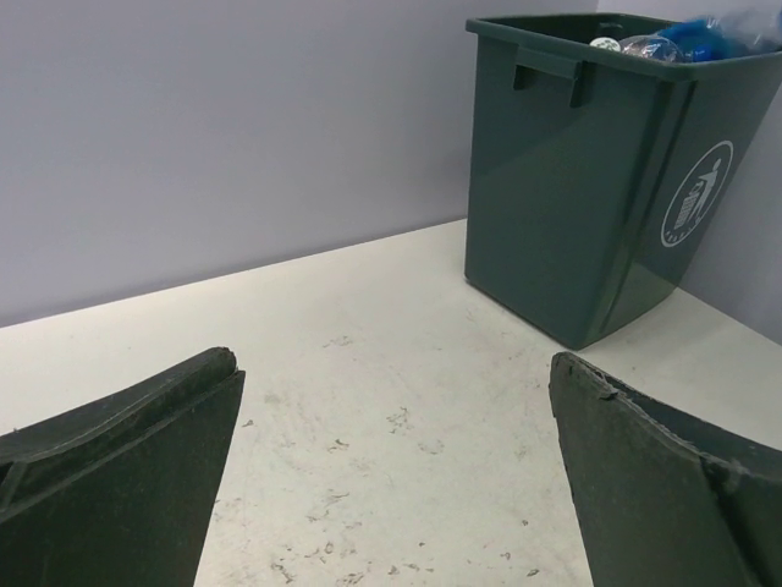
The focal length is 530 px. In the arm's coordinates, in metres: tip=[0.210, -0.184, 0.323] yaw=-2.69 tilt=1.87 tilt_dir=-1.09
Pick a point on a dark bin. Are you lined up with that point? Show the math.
Dark bin: pixel (612, 131)
Where the gripper would land if lowered vertically: below the picture
Error right in the picture ≈ 0.195 m
Error up in the picture ≈ 0.392 m
Picture right, in the arm's axes = (cos(yaw), sin(yaw)) = (cos(-2.69), sin(-2.69)) = (-0.900, -0.436)
Picture up, in the arm's axes = (-sin(yaw), cos(yaw)) = (0.436, -0.900)
Move = error right × picture right + error up × picture up = 0.195 × (-0.900, -0.436) + 0.392 × (0.436, -0.900) = (-0.005, -0.438) m
Target = tip + move = (0.210, -0.184) + (-0.005, -0.438) = (0.205, -0.622) m
Distance to move = √((-0.005)² + (-0.438)²) = 0.438 m
Lined up (within 0.02 m)? 0.438 ≥ 0.02, so no
